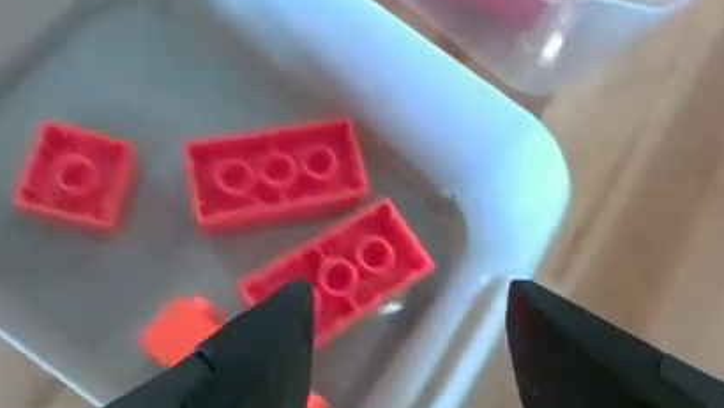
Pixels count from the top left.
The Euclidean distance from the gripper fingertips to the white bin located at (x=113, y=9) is 20 centimeters.
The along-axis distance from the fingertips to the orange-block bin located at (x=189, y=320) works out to 6 centimeters.
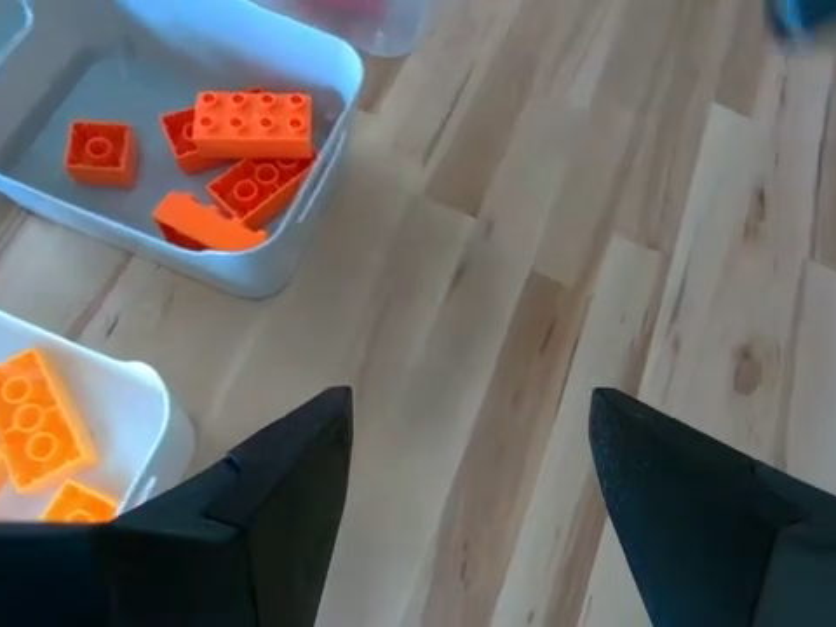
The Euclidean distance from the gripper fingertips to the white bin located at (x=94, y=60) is 39 centimeters.
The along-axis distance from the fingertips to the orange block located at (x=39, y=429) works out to 14 centimeters.
